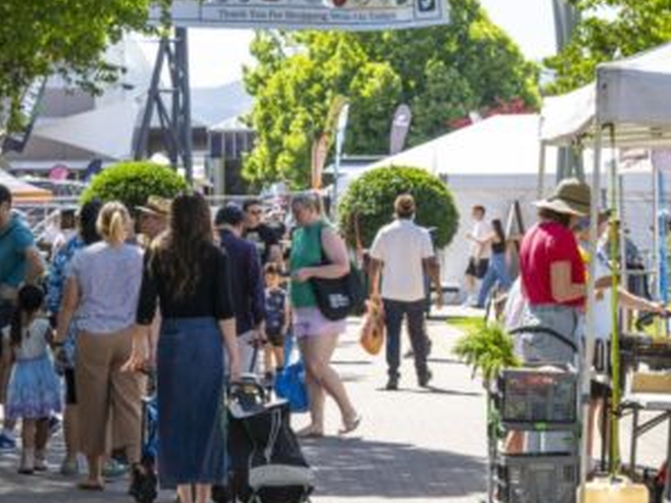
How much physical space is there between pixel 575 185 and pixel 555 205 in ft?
1.44

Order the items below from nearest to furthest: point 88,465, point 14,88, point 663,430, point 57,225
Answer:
point 88,465
point 663,430
point 57,225
point 14,88

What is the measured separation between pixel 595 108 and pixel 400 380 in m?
15.0

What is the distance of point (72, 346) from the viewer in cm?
1601

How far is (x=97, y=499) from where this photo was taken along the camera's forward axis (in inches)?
596

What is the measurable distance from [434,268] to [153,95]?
31637 millimetres

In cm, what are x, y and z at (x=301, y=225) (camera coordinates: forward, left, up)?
(1988, 26, 20)

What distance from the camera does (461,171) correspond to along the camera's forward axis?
4543 centimetres

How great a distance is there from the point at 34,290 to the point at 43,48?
16.0 m

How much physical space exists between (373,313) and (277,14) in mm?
32220

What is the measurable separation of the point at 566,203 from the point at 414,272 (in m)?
9.27

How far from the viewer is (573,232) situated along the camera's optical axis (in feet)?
48.6

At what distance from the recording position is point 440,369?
29451mm

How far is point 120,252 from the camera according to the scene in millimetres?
15406

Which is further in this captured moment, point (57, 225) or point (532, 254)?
point (57, 225)

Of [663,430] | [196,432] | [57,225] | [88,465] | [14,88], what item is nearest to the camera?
[196,432]

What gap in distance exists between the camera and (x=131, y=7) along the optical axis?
30.3 meters

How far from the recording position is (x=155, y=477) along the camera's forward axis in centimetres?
1478

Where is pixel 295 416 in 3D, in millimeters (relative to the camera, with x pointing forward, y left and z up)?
(21033, 329, -1343)

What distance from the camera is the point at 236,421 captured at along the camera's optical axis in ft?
44.3

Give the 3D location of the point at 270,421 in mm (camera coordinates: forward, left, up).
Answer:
(13503, 340, -886)

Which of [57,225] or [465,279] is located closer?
[57,225]

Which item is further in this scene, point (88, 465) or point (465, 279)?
point (465, 279)
